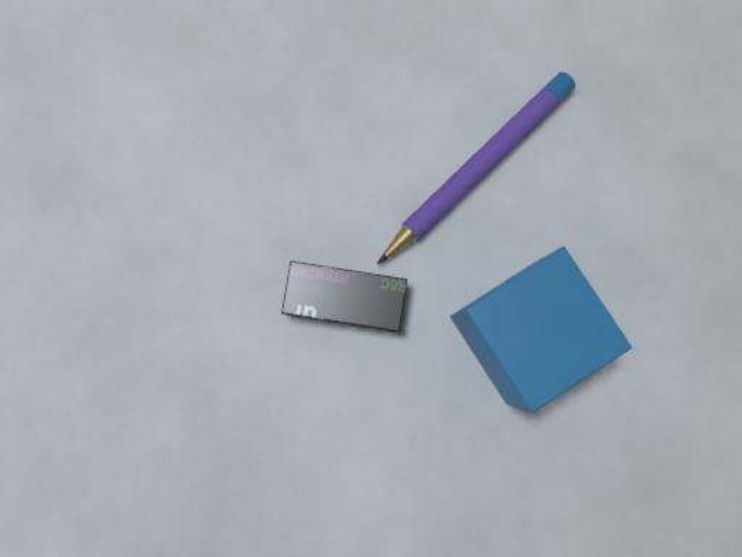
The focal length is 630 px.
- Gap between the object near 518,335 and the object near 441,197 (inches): 1.6 inches
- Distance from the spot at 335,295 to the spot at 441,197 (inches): 2.8 inches
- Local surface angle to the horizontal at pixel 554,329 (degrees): 0 degrees
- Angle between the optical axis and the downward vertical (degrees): 7 degrees
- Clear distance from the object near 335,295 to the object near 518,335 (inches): 0.9 inches
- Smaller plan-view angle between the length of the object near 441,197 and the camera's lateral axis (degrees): 44 degrees
